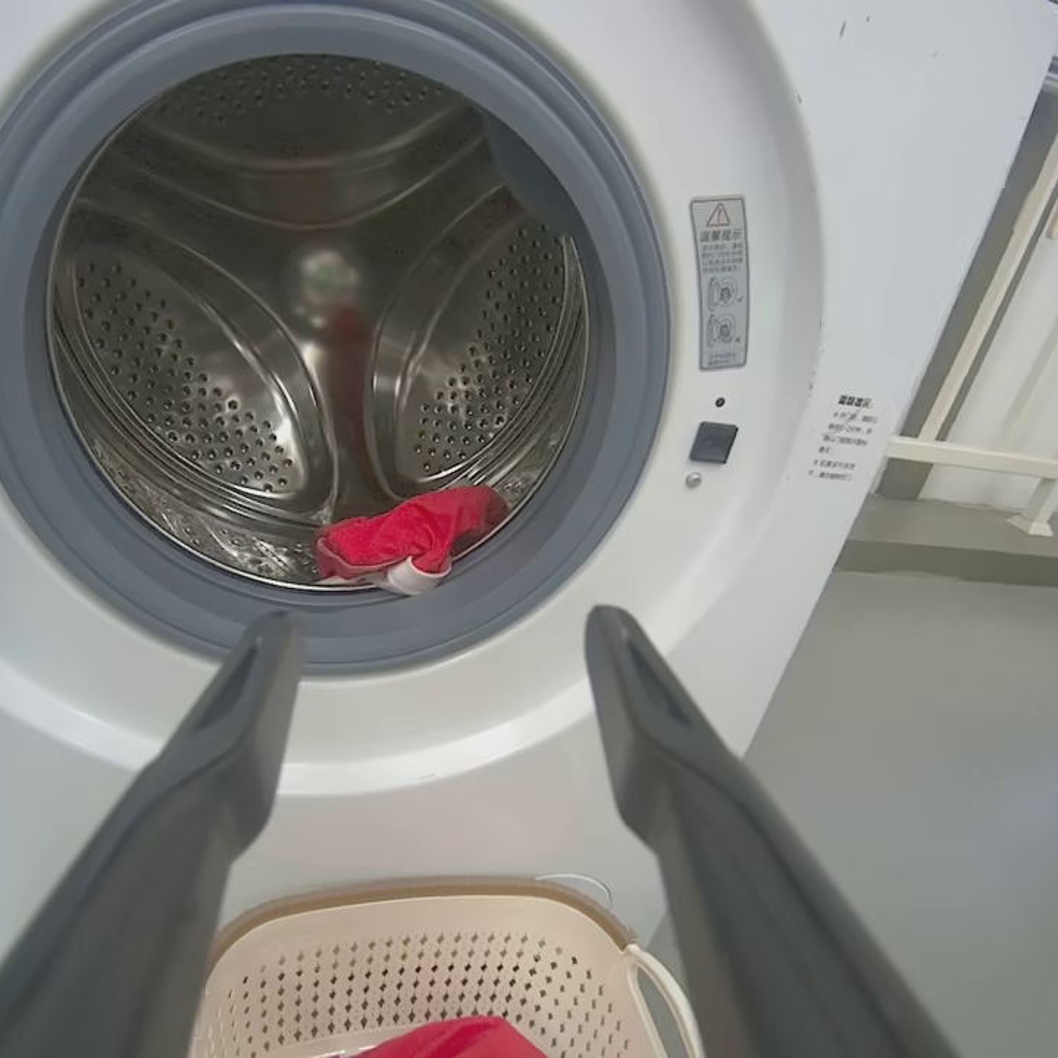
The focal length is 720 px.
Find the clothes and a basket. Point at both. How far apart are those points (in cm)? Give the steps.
Clothes: at (410, 534), depth: about 46.0 cm
Basket: at (410, 895), depth: about 50.1 cm
Gap in the image plane: about 25.2 cm
Depth gap = 50.1 - 46.0 = 4.1 cm
Distance = sqrt(gap in the image plane^2 + depth gap^2) = sqrt(25.2^2 + 4.1^2) = 25.5 cm
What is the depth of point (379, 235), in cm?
63.8
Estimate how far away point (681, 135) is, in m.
0.314
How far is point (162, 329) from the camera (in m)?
0.669
